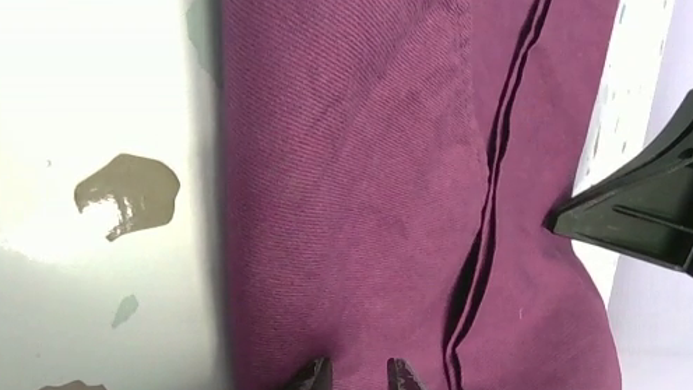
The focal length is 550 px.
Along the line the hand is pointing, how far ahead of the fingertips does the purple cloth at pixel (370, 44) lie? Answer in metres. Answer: 0.03m
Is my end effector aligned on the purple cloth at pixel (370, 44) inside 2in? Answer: nope
